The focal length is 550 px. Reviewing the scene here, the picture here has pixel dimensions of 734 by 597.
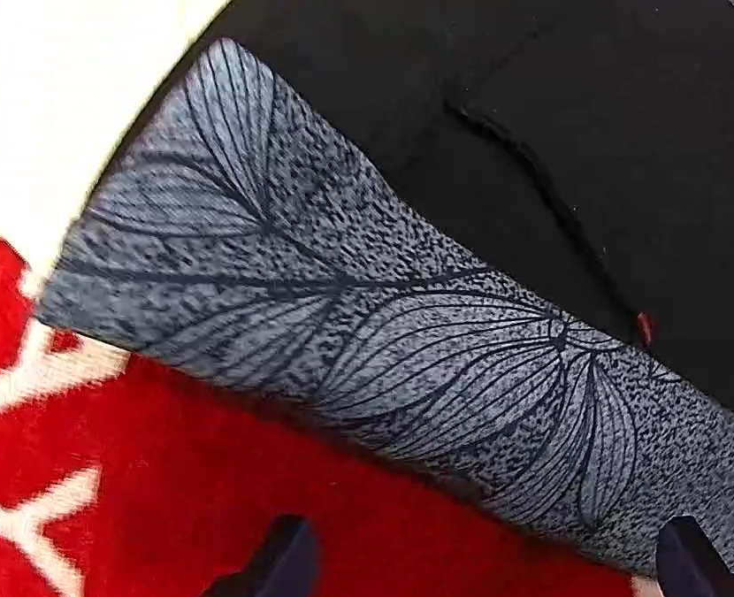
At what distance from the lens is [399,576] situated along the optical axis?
0.117 meters

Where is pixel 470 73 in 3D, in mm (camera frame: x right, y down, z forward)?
(25, -60, 135)

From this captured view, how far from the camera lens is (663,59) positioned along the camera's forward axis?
177 millimetres

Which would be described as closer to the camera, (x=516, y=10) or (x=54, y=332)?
(x=54, y=332)

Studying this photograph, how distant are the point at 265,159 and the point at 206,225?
19mm

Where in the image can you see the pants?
[660, 172]

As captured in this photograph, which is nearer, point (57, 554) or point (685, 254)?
point (57, 554)

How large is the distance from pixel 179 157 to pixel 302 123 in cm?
2.7

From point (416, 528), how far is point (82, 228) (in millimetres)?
96

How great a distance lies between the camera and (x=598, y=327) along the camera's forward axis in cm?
12.7

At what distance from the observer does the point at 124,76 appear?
0.389 ft

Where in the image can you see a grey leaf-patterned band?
[439,358]

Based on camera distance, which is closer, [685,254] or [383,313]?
[383,313]

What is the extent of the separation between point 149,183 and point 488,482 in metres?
0.088

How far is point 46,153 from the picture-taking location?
0.365ft

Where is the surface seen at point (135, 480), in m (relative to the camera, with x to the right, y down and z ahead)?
(-0.052, 0.037, 0.107)

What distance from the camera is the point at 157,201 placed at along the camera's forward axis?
9.0 cm

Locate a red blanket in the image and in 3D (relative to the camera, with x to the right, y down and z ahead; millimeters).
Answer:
(394, 570), at (5, 63, 117)

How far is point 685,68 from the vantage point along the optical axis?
7.17 inches

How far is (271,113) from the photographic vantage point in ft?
0.342
